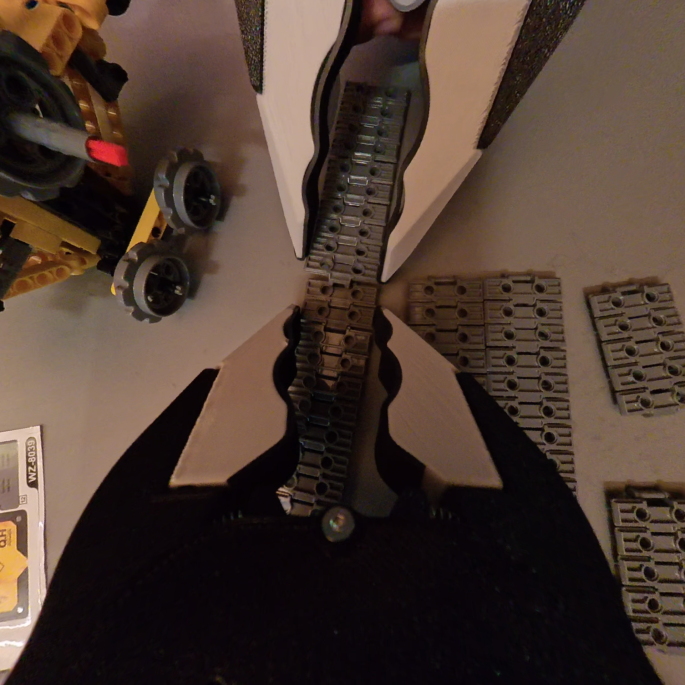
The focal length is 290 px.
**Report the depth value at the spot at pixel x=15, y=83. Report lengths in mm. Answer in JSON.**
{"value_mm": 76}

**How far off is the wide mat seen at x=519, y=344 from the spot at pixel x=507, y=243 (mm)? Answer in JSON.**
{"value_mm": 56}

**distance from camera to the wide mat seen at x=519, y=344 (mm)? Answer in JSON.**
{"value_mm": 142}

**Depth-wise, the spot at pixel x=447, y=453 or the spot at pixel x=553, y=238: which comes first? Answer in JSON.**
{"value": "spot at pixel x=447, y=453"}

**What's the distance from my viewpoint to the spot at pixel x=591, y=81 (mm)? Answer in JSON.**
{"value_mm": 165}

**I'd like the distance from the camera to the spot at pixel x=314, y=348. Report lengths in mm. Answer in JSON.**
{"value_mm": 148}

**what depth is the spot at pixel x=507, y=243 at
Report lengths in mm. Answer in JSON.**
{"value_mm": 156}

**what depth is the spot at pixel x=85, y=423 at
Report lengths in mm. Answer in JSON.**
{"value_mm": 154}

